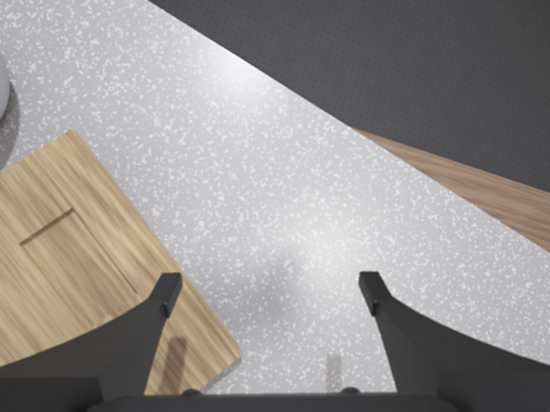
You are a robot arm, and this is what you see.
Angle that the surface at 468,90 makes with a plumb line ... 90°
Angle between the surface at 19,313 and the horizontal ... 0°
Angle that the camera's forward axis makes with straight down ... 9°
